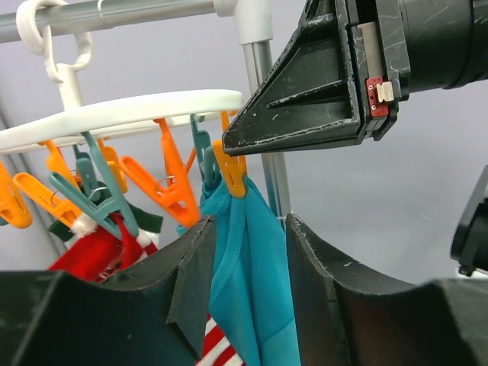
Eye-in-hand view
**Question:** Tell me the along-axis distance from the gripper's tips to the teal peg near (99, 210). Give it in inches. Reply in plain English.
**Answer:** Approx. 0.9 inches.

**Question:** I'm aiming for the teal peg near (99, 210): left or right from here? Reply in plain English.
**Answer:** It's left for the teal peg near (99, 210).

